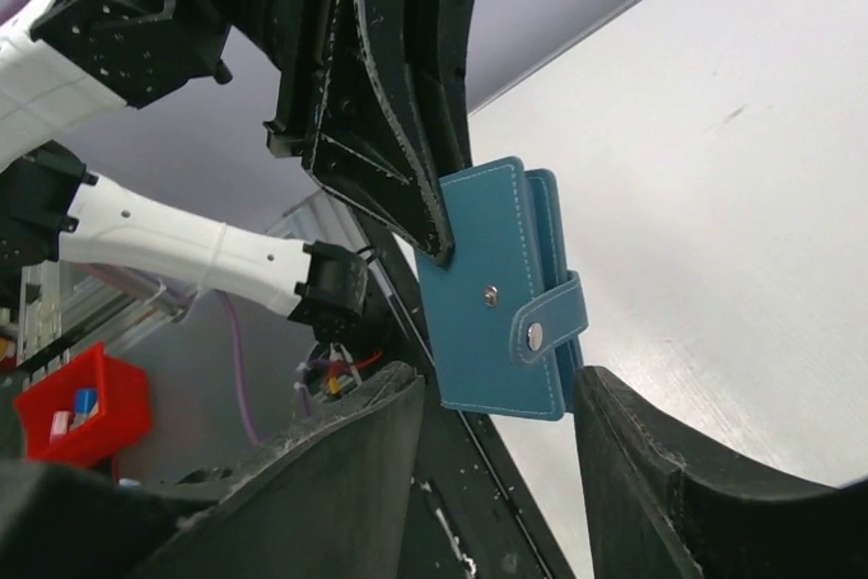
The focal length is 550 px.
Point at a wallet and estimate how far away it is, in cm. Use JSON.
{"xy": [503, 299], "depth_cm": 22.2}
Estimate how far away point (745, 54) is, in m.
0.676
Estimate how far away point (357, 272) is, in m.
0.578
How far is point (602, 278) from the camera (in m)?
0.603
